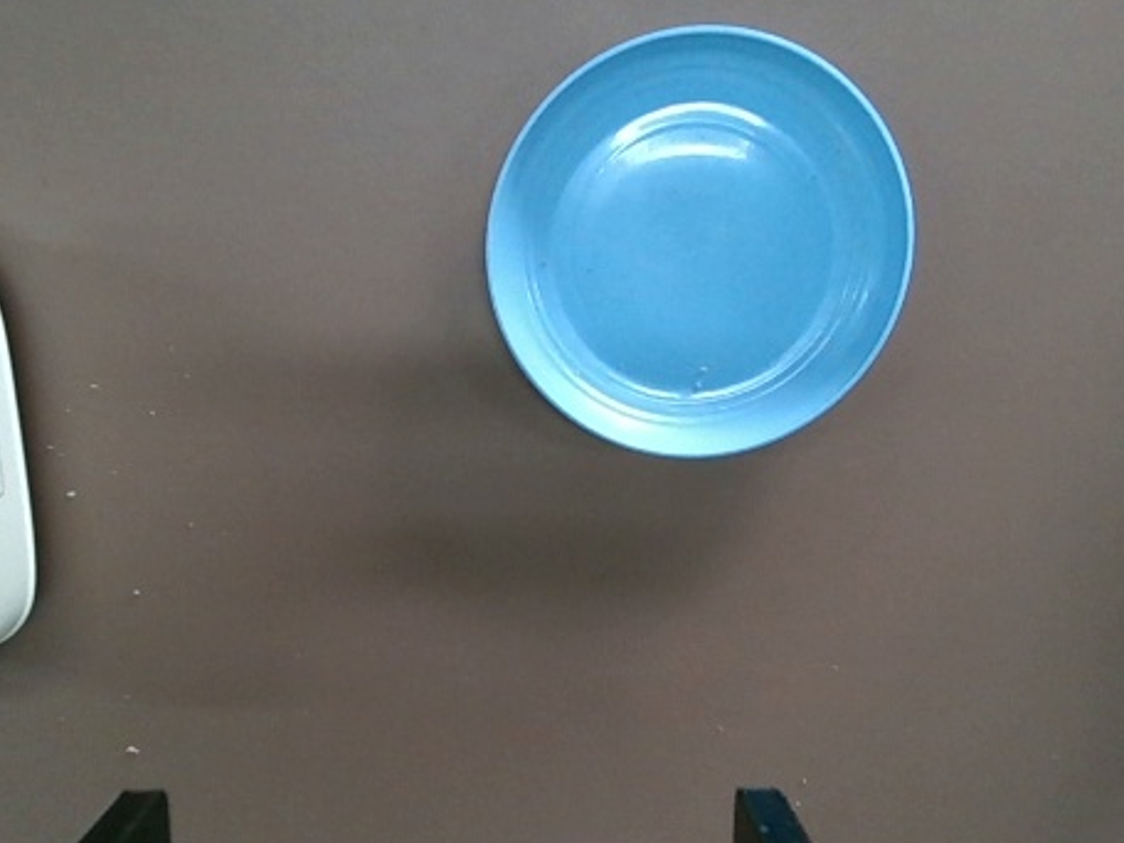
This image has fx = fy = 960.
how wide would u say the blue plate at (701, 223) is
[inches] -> about 7.7 inches
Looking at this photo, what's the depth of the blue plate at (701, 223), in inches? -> about 18.2 inches
